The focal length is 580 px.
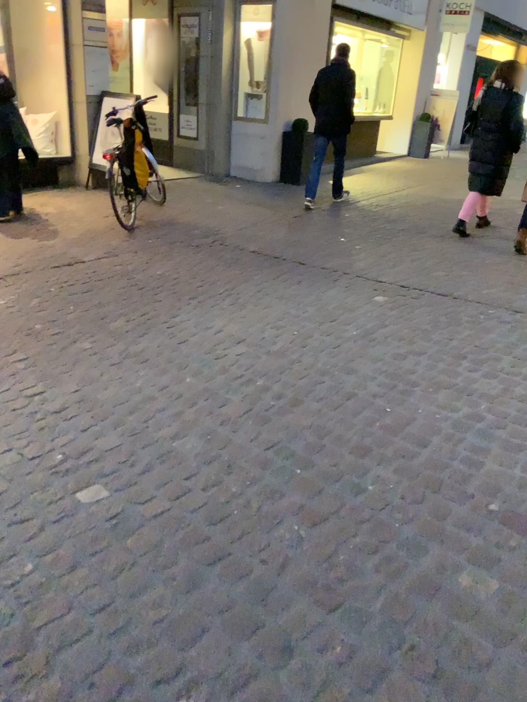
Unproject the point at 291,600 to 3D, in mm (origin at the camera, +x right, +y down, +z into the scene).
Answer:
(76, 687, 1549)

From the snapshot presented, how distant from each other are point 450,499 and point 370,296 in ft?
7.19

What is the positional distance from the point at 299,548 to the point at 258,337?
1694 mm

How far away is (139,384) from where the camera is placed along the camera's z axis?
2.75 meters

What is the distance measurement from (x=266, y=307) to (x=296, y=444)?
1613 millimetres

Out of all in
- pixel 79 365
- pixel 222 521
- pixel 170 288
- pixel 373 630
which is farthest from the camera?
pixel 170 288

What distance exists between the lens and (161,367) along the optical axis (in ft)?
9.59

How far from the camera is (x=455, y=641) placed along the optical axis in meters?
1.44

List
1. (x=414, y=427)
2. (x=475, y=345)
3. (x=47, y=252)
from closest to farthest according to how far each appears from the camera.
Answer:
(x=414, y=427) → (x=475, y=345) → (x=47, y=252)

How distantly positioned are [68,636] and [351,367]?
1858 millimetres

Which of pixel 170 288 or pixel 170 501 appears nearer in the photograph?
pixel 170 501

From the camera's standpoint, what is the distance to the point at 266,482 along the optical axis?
2.03 m

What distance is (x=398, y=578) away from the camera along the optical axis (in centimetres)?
163

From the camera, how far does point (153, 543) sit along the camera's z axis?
1750mm

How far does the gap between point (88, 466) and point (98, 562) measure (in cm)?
51

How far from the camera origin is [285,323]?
11.4 feet

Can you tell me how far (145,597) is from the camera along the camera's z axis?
1.55 m

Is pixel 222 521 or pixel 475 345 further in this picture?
pixel 475 345

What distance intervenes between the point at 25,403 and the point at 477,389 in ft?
6.72

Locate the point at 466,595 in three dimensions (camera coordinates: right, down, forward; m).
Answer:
(0.55, 0.68, 1.58)

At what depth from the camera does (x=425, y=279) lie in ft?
14.2

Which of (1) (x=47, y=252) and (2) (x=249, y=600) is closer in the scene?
(2) (x=249, y=600)

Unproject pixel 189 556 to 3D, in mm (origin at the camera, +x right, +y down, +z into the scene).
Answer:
(-214, 625, 1699)
